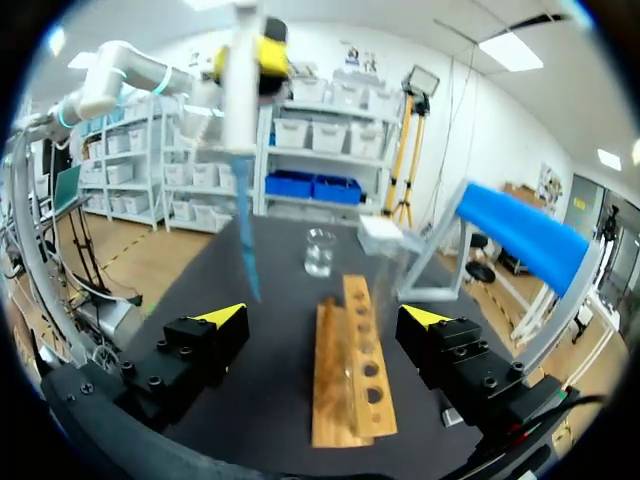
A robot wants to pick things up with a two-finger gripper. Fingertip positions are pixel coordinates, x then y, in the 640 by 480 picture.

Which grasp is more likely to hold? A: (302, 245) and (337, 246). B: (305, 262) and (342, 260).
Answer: A

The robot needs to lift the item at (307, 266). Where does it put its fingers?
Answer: [[302, 245], [339, 250]]

